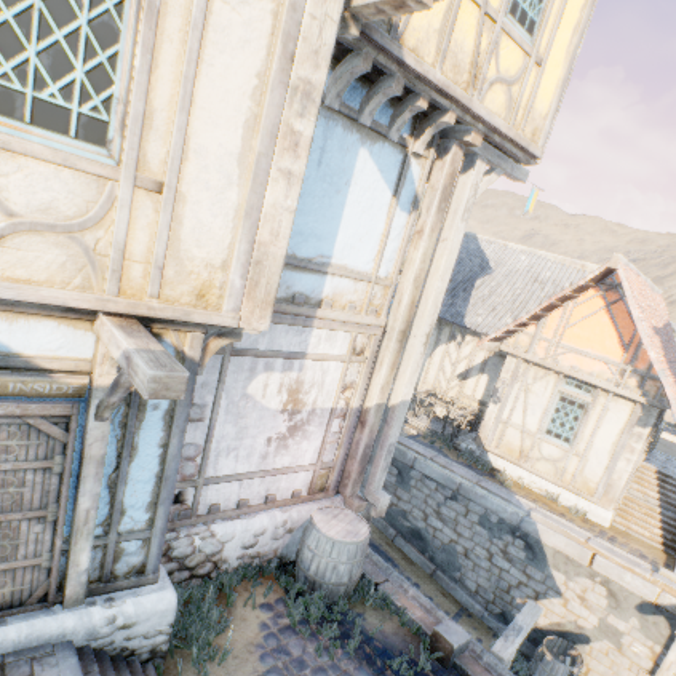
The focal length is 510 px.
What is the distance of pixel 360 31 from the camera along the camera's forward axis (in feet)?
17.7

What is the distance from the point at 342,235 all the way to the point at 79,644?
5.42m

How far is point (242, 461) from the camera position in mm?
6953

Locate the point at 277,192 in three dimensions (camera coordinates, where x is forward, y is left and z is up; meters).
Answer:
(4.77, 0.52, 1.25)

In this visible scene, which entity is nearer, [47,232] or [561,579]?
[47,232]

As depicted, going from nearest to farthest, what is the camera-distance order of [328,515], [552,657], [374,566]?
[328,515]
[374,566]
[552,657]

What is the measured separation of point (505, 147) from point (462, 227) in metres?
1.23

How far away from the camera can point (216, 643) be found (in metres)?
6.04

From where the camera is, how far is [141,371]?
11.1ft

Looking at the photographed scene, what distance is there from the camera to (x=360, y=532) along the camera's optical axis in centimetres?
726

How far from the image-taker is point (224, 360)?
6257 mm

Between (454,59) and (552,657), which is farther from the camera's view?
(552,657)

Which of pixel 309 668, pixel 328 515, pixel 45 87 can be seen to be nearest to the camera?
pixel 45 87

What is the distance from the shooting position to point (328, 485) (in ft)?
26.9

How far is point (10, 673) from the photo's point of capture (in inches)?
172

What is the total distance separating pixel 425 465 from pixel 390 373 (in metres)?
6.34

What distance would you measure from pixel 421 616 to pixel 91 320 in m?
6.03

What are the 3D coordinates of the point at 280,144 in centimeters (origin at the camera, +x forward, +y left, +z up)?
(466, 47, 162)

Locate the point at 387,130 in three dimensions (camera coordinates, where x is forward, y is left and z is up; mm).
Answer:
(6735, -651, 2555)

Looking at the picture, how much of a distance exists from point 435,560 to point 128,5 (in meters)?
13.3

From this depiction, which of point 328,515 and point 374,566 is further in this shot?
point 374,566

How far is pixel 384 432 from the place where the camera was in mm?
8633

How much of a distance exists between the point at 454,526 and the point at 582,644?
13.0 feet
